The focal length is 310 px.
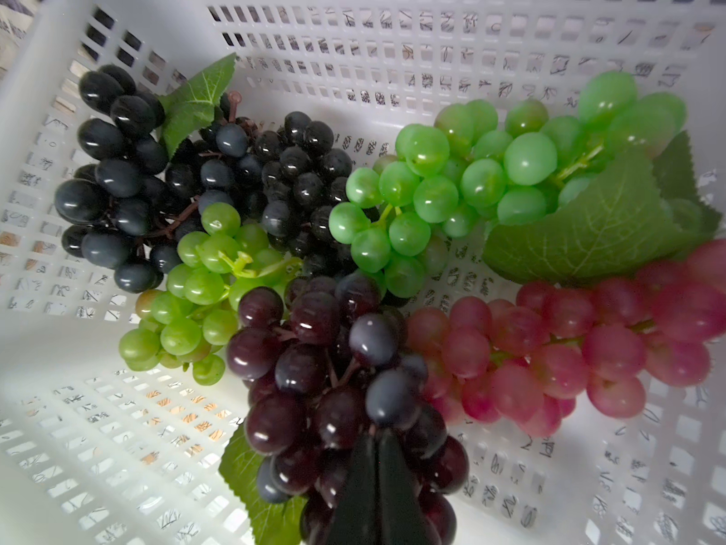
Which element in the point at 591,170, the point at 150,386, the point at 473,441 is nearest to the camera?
the point at 591,170

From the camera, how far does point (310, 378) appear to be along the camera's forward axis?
91 millimetres

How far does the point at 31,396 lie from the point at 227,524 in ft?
0.404

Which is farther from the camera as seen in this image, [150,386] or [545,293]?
[150,386]

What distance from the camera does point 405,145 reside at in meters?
0.132

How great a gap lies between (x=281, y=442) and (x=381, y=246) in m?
0.080

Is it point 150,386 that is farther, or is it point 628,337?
point 150,386

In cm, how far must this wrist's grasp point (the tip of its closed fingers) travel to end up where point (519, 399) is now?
5.5

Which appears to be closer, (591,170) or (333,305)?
(333,305)

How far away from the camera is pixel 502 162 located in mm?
125

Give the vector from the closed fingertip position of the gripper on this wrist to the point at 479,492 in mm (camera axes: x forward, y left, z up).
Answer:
(59, -56, -54)

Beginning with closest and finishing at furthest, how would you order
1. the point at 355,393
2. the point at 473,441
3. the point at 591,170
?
the point at 355,393, the point at 591,170, the point at 473,441

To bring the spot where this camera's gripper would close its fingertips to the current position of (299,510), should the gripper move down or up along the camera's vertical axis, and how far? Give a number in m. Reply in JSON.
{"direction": "down", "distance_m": 0.033}

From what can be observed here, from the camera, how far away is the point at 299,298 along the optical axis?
10.1 centimetres

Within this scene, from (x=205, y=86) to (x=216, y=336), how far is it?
5.10 inches

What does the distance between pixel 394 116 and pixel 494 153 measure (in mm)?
92

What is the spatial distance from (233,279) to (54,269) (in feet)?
0.361

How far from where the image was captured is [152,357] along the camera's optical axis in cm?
17.3

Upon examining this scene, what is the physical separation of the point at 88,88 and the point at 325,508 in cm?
20.4

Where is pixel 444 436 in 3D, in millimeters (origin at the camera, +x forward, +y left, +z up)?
(97, -26, -49)

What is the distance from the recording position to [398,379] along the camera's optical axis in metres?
0.084

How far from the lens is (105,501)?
4.82 inches

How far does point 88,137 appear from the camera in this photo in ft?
0.486

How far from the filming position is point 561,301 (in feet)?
0.381

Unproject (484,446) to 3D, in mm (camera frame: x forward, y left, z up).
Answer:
(155, -63, -84)

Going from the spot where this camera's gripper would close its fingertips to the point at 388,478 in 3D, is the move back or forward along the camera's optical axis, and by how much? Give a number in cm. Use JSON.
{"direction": "back", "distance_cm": 2.5}

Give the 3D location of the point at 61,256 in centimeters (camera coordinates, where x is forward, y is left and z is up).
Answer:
(18.1, 17.4, 0.9)
